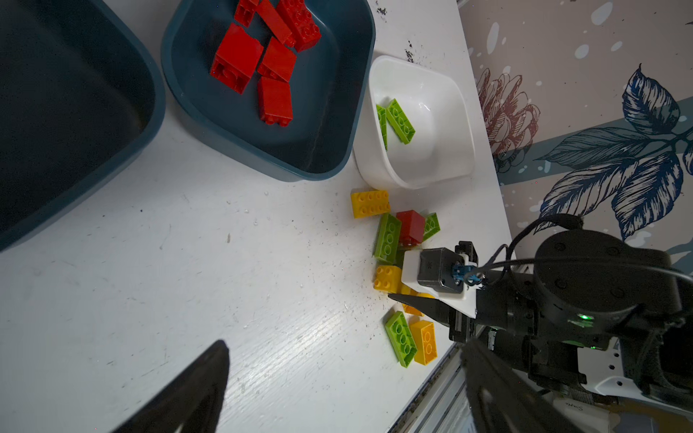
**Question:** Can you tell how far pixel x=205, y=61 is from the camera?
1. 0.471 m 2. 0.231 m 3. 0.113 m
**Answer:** 2.

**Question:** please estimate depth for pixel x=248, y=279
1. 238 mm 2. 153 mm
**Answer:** 1.

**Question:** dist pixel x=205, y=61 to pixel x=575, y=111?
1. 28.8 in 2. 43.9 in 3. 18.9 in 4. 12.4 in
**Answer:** 1.

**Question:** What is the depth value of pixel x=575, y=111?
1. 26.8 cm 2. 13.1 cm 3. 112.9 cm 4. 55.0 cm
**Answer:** 4.

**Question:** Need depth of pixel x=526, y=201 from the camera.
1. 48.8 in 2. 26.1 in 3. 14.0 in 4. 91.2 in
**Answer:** 2.

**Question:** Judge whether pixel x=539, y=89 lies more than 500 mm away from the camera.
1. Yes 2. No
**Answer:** 1.

